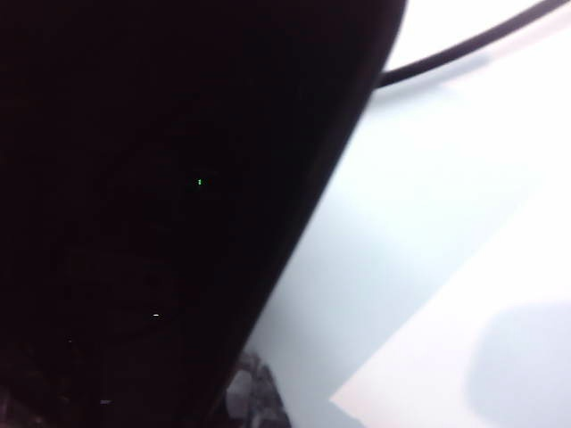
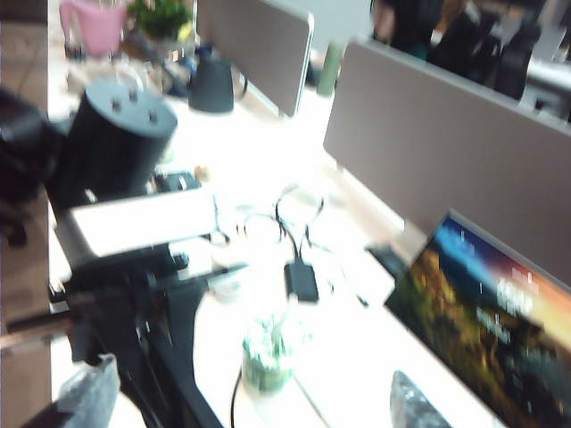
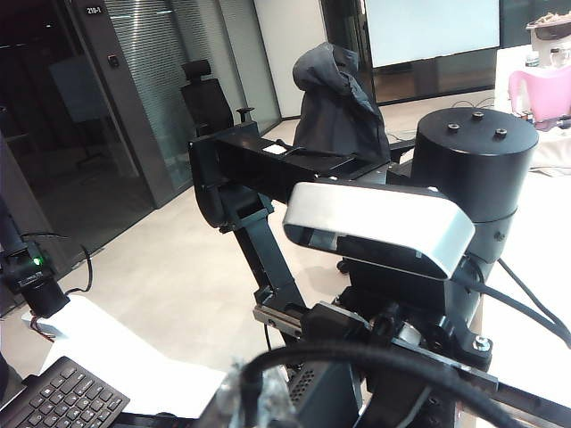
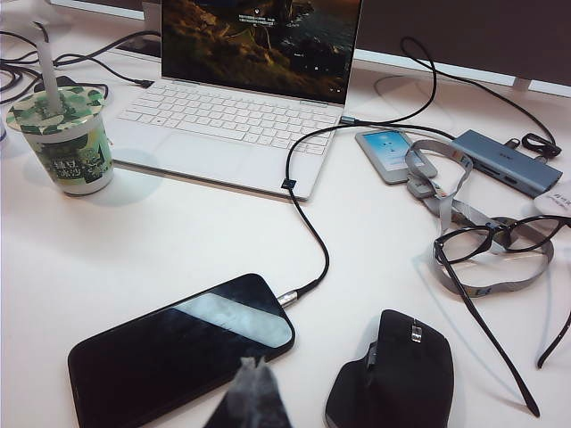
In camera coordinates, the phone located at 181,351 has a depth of 315 millimeters.
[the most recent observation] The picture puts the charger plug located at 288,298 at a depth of 355 millimeters.
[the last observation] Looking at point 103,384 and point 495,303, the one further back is point 495,303.
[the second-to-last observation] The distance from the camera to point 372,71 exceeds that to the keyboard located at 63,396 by 4557 millimeters.
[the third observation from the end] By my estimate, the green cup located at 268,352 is 472 millimeters from the camera.
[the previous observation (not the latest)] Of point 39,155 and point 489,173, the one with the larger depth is point 39,155.
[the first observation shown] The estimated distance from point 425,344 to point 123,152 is 95 millimeters.
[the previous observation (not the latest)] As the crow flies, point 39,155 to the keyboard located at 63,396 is 3681 millimeters.
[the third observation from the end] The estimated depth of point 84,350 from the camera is 242 millimeters.
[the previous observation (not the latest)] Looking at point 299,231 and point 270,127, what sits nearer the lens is point 299,231.
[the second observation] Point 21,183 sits 275 millimeters from the camera.
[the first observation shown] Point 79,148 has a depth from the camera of 120 millimeters.
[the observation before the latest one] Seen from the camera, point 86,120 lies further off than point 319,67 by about 1966 millimeters.
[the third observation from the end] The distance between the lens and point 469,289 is 603 millimeters.
